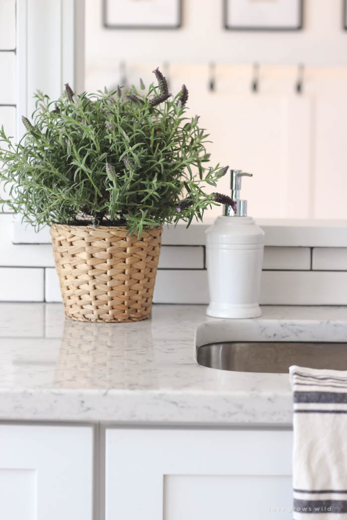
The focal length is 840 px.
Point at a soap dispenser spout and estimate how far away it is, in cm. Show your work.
Position in the image: (237, 195)
Edge pixels: (235, 216), (239, 169)
Span in the image = sqrt((239 - 235)^2 + (216 - 169)^2) = 47 px
Actual span ≈ 6.3 cm
Depth = focal length * actual span / span in the image = 840 * 6.3 / 47 = 112.6 cm
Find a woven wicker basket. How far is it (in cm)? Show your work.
Position in the image: (105, 272)
Edge pixels: (53, 249), (152, 291)
Span in the image = sqrt((152 - 53)^2 + (291 - 249)^2) = 108 px
Actual span ≈ 13.8 cm
Depth = focal length * actual span / span in the image = 840 * 13.8 / 108 = 107.3 cm
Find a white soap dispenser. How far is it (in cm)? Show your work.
Position in the image: (234, 259)
Edge pixels: (233, 317), (236, 169)
Span in the image = sqrt((236 - 233)^2 + (317 - 169)^2) = 148 px
Actual span ≈ 19.6 cm
Depth = focal length * actual span / span in the image = 840 * 19.6 / 148 = 111.2 cm
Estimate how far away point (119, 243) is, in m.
1.051
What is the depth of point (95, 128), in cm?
103.6
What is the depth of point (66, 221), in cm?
108.9
